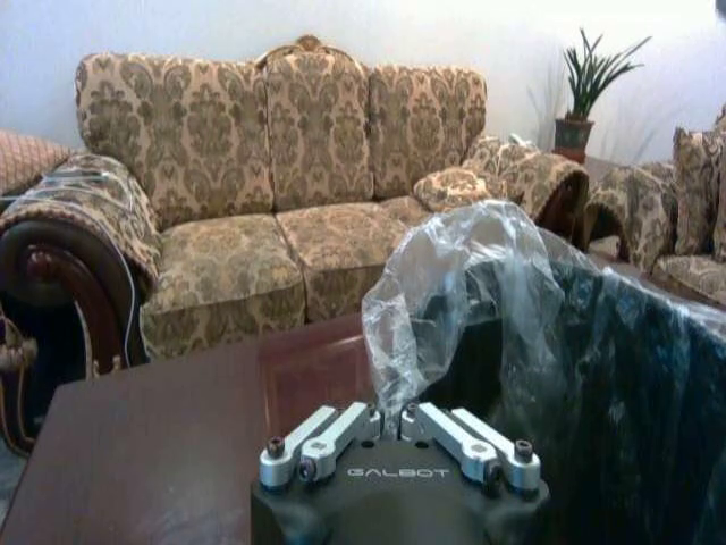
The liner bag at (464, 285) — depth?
22 cm
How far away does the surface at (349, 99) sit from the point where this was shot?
185 cm
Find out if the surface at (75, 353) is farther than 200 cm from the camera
no
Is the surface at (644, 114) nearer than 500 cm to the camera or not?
yes
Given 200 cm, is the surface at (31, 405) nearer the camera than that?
yes
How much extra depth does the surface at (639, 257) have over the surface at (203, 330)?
36 cm
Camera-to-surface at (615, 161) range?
307 cm
